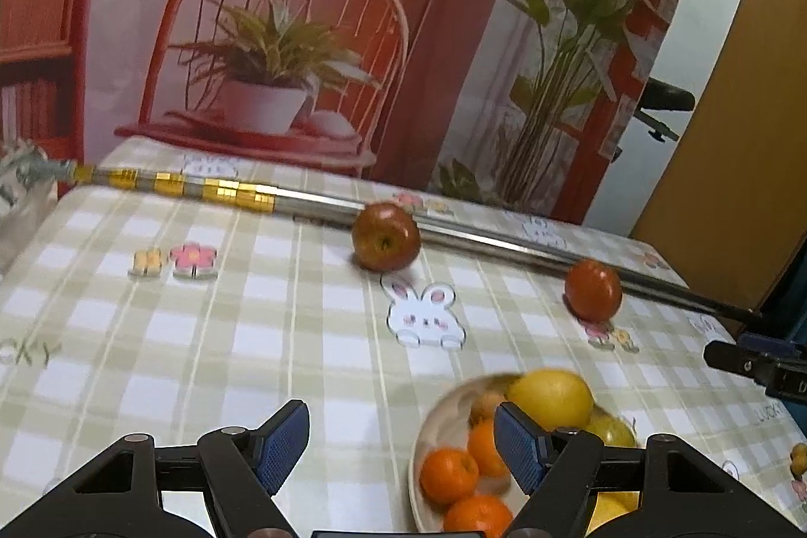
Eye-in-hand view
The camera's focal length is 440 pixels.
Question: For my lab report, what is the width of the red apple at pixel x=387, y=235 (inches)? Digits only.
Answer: 2.6

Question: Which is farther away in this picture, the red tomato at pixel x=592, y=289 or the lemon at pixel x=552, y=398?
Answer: red tomato

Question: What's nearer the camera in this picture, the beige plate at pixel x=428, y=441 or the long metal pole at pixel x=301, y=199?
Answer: beige plate

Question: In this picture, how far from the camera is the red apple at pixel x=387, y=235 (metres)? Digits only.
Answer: 0.408

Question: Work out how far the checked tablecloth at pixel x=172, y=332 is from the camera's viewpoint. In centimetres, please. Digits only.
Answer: 29.6

